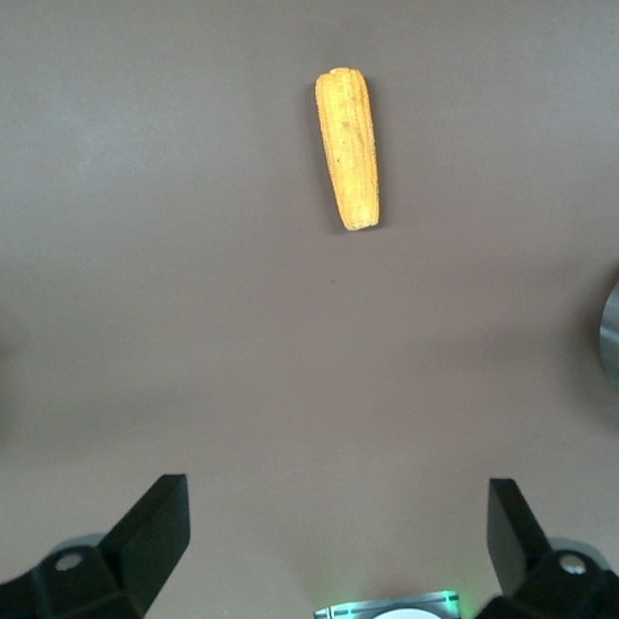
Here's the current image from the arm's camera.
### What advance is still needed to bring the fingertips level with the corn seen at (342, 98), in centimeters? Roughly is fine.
Close to 35 centimeters.

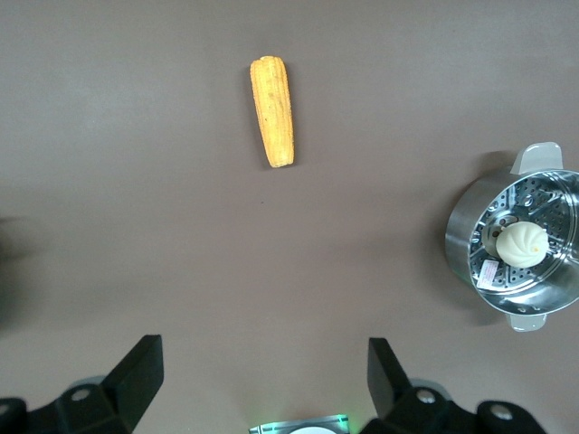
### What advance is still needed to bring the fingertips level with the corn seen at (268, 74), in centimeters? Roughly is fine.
Close to 35 centimeters.

